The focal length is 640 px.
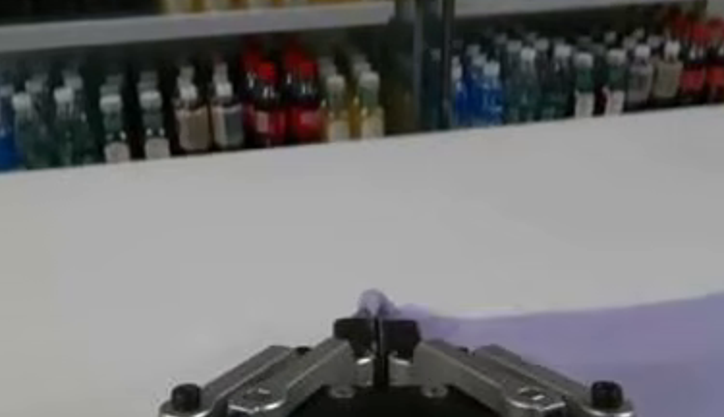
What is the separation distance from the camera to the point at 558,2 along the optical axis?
126.9 centimetres

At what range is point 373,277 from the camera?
321 mm

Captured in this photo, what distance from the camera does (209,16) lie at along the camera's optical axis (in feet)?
3.64

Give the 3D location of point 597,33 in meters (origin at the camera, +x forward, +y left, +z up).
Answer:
(1.532, -0.565, 0.421)

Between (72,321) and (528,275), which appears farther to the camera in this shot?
(528,275)

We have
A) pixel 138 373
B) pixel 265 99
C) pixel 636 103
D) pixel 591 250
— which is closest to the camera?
pixel 138 373

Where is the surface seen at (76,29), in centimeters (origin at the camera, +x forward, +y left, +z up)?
(105.3, 49.1, 30.5)

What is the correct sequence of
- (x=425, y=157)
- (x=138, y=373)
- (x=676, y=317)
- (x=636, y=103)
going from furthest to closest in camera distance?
1. (x=636, y=103)
2. (x=425, y=157)
3. (x=676, y=317)
4. (x=138, y=373)

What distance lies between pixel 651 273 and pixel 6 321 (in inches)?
12.30

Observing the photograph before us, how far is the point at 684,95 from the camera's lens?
1.48m

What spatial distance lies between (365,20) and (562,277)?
95.6 cm

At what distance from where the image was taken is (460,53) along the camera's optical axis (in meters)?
1.45

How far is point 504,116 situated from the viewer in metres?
1.39

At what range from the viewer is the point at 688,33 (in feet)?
4.77

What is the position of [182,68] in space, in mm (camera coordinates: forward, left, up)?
(1295, 375, 291)

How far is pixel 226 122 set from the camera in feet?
3.98

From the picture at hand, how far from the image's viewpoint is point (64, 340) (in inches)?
11.02

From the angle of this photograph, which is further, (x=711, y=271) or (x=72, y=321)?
(x=711, y=271)

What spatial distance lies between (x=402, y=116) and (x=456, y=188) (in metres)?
0.89

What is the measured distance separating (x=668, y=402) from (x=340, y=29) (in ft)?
4.12

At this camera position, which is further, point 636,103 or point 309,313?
point 636,103

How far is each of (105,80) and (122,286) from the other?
1.09 metres

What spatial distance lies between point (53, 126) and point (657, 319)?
1.12 meters
